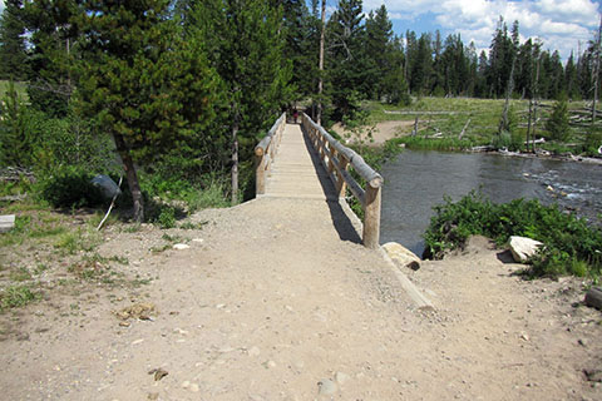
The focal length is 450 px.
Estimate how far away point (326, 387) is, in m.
3.246
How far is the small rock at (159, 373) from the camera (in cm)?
318.6
